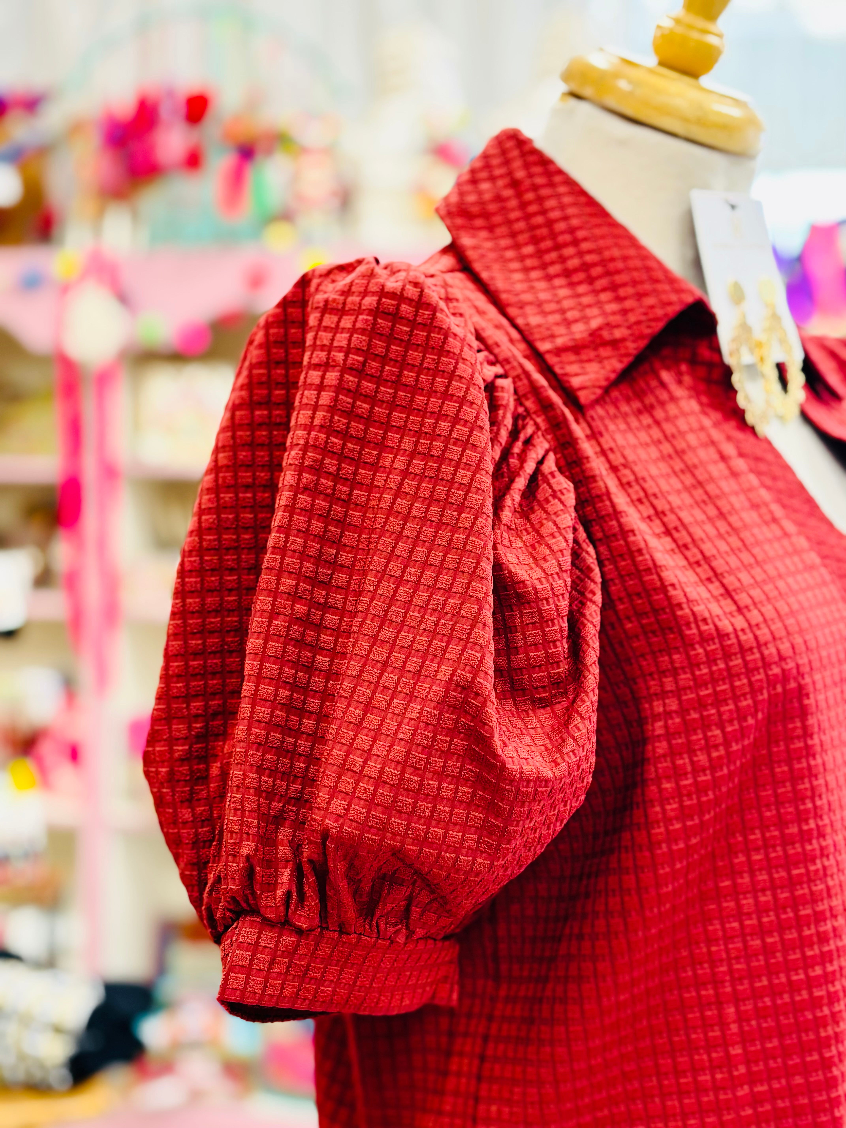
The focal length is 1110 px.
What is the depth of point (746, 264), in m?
0.817
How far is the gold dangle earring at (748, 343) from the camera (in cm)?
76.4
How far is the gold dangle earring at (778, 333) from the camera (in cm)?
80.8
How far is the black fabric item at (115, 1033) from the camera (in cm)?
228.5
